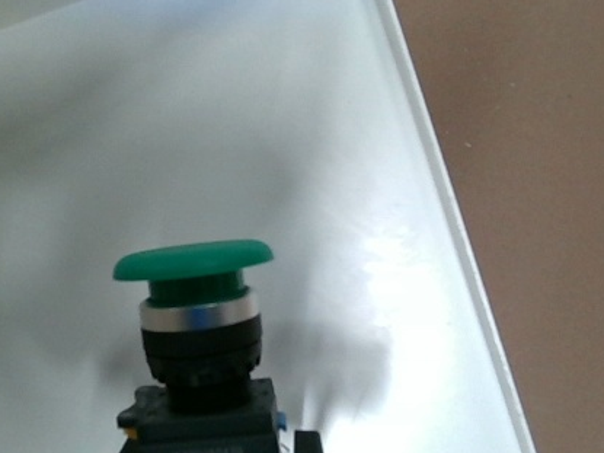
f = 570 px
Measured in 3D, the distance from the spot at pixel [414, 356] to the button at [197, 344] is 0.101 meters.
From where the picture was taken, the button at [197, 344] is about 0.123 meters away.
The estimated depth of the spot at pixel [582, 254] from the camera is 0.256 meters.
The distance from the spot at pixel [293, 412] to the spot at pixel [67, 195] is 0.108 meters.
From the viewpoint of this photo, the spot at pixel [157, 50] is 0.191 meters away.
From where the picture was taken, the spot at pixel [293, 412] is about 0.195 meters away.
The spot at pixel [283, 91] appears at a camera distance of 0.195 meters.
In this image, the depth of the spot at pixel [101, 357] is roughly 0.188 meters.
